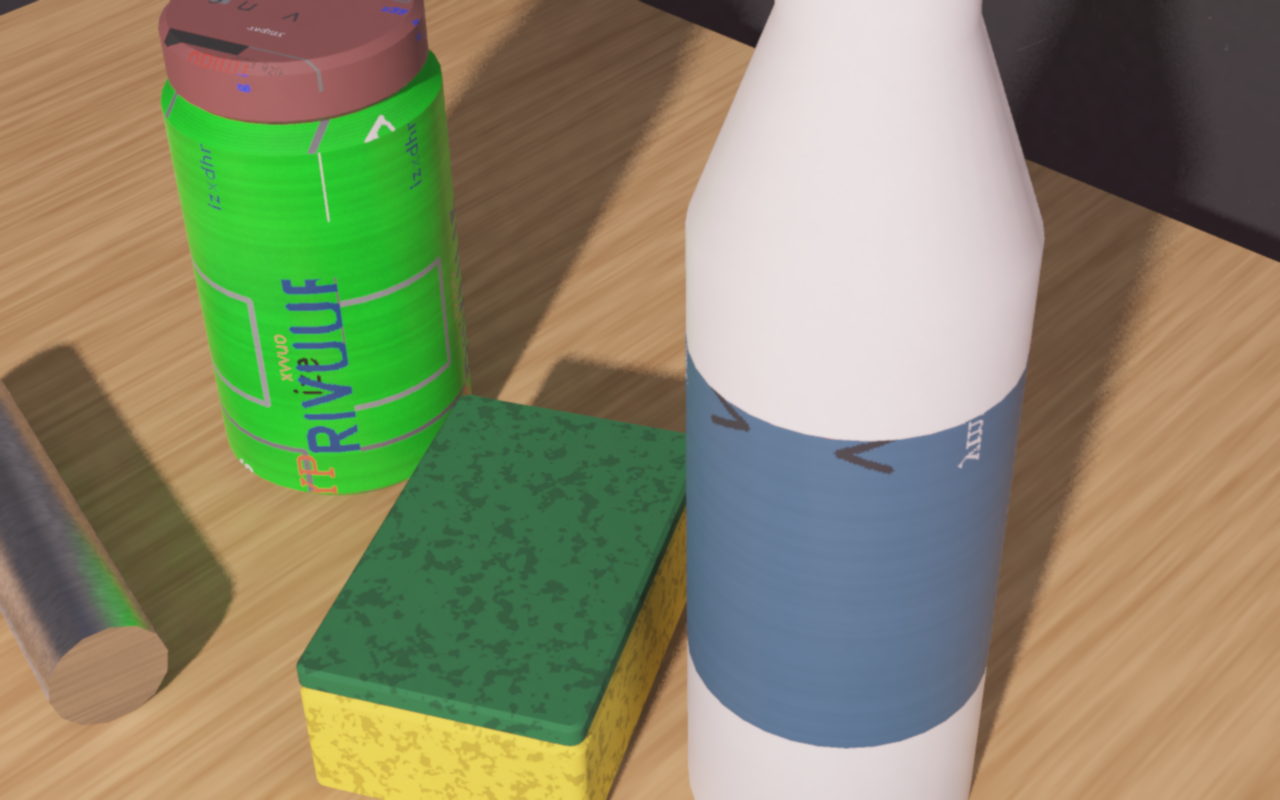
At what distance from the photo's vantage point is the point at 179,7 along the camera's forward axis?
1.383 feet

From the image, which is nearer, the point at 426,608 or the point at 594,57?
the point at 426,608

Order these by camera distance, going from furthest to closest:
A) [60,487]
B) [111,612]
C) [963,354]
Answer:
[60,487]
[111,612]
[963,354]

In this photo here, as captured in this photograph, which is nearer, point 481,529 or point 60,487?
point 481,529

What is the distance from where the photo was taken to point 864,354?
0.983 ft

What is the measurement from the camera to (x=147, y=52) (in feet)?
2.18

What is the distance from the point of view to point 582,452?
432 mm

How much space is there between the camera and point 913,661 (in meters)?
0.34

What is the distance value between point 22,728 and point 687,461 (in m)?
0.17

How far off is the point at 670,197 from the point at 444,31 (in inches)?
5.41

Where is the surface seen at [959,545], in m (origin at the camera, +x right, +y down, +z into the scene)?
(0.056, 0.025, 0.332)

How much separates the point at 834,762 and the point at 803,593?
0.143ft

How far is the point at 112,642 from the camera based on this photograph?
1.336 feet

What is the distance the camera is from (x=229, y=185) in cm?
41.7

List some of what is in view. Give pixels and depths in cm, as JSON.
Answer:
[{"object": "sponge", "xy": [504, 612], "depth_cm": 39.2}]

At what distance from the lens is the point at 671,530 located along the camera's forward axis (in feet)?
1.36

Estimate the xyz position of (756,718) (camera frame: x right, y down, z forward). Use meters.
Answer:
(0.022, 0.060, 0.360)

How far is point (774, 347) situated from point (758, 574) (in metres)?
0.05
